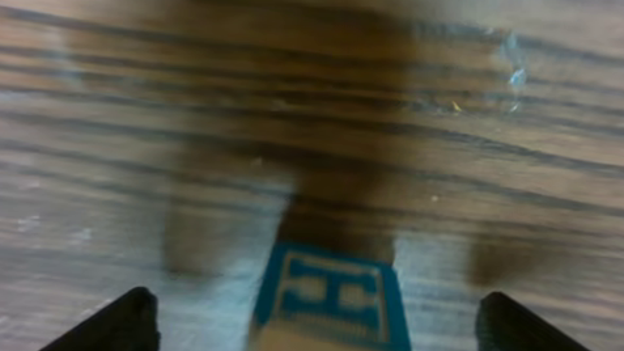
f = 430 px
The z-distance from the camera to the tower @ [332, 300] is 85 mm.
Point [136, 144] has a depth from the camera of 97 mm.
Point [233, 39] has a depth from the camera of 86 mm.
In the real scene, point [619, 66] and the tower @ [332, 300] are separated by 75 mm, point to point.
The straight-line distance between point [233, 39] and point [314, 277] is 52 mm.
Between point [407, 101] and point [136, 144], the distance is 61 mm.
The distance between the lens and point [619, 66] is 82 mm.
